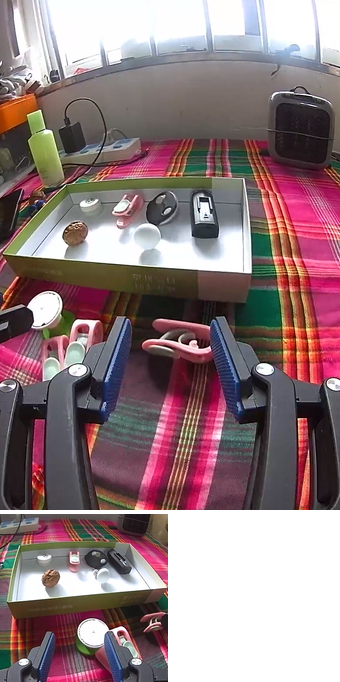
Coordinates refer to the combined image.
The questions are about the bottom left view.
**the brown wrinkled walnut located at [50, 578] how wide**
3.0 centimeters

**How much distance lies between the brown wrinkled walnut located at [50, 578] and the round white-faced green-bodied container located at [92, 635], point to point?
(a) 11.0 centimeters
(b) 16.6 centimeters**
(a)

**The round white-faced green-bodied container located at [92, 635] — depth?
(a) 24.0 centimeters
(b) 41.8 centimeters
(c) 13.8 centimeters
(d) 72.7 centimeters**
(c)

